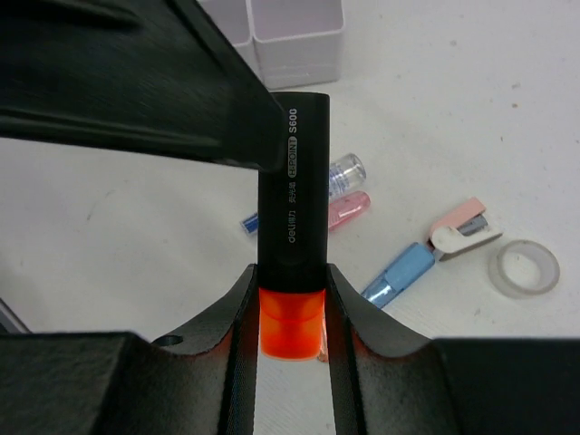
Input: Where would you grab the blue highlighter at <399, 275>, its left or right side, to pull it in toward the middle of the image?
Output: Left.
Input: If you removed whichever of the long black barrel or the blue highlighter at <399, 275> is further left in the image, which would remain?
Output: The blue highlighter.
